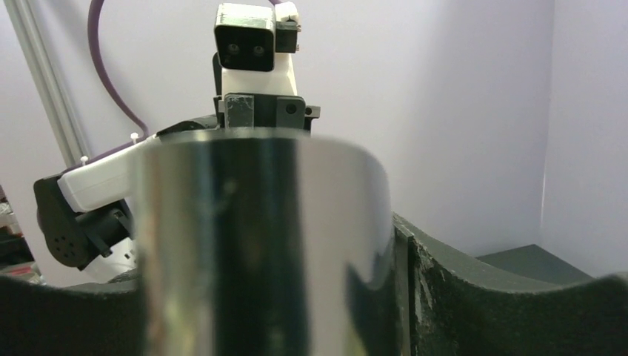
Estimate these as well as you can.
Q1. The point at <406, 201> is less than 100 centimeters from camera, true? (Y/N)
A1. Y

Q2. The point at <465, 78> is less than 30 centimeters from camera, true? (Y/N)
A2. N

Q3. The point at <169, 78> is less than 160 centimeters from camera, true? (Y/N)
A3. Y

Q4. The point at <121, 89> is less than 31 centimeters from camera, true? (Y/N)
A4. N

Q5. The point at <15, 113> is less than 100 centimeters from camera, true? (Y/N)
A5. Y

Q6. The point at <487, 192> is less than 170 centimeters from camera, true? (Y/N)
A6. Y

